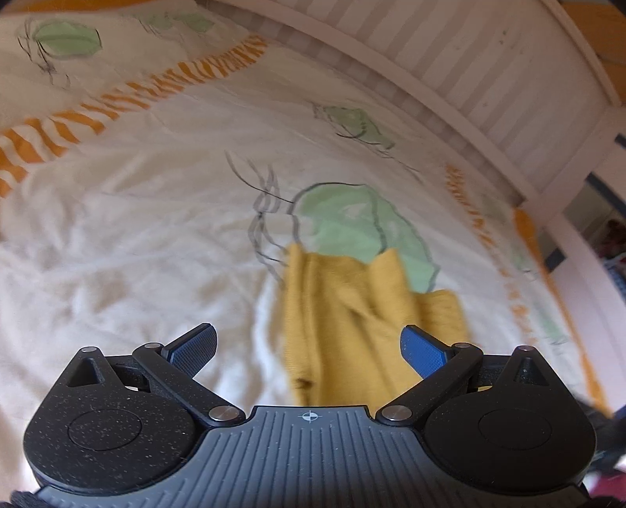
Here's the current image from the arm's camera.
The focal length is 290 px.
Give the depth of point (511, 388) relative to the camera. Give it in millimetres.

approx. 61 mm

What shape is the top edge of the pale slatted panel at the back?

It is curved, like an arch.

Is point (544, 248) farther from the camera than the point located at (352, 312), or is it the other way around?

point (544, 248)

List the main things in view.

Robot gripper, yellow cloth, patterned white sheet, pale slatted frame

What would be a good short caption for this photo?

Gripper facing cloth on a bed

